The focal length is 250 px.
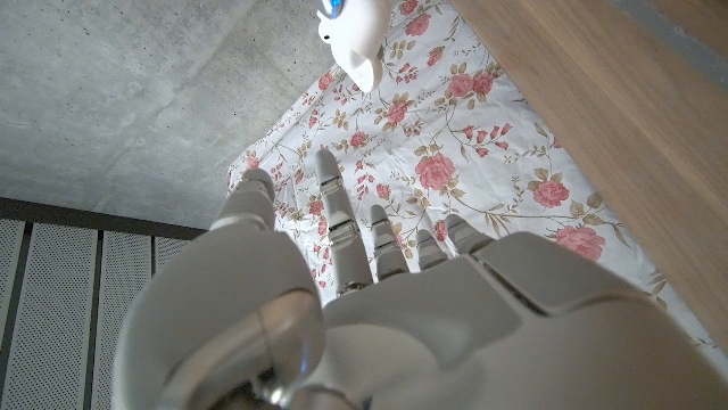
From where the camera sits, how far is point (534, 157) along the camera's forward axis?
0.47m

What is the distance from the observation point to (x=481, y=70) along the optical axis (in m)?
0.56

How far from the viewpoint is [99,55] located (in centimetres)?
67.5

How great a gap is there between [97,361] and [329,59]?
52.41 inches

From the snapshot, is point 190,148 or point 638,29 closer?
point 638,29

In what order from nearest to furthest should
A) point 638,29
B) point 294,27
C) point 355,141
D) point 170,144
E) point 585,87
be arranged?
point 638,29 → point 585,87 → point 355,141 → point 294,27 → point 170,144

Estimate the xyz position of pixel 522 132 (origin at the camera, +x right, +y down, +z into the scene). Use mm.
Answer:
(319, -139, 489)

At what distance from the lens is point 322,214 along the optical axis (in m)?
0.69

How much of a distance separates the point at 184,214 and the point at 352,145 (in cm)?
114.1

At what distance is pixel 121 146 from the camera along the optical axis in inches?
35.90

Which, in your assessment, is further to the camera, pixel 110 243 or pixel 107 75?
pixel 110 243

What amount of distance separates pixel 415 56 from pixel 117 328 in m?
1.42

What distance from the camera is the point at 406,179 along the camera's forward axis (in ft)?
1.98

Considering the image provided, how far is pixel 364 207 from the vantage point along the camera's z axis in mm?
639

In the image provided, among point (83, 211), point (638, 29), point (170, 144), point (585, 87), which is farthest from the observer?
point (83, 211)

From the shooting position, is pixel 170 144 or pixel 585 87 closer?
pixel 585 87

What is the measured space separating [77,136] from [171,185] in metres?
0.35

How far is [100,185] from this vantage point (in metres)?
1.02

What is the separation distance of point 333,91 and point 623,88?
25.93 inches

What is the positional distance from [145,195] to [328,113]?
0.98 m

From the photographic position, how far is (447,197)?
0.54 m

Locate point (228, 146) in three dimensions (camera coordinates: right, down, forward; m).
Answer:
(-0.560, -0.255, 1.084)

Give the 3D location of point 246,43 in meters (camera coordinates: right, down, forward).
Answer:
(-0.348, -0.477, 0.784)
